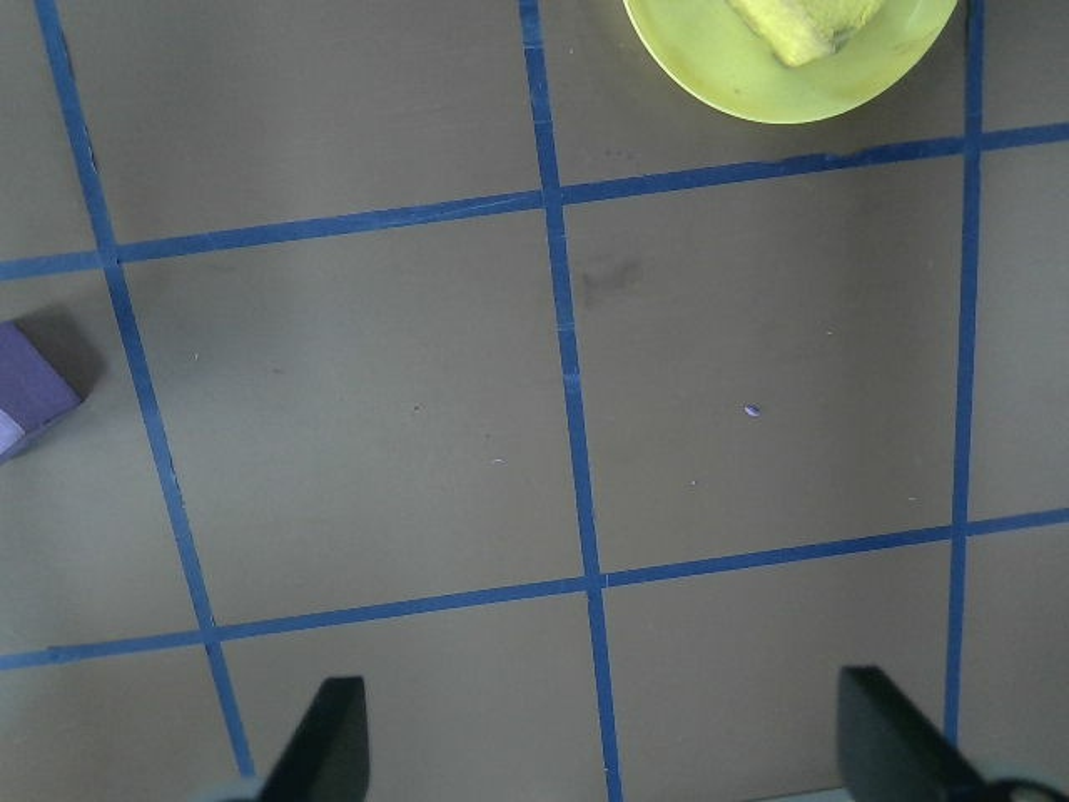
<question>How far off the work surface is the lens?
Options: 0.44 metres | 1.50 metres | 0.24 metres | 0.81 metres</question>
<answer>0.44 metres</answer>
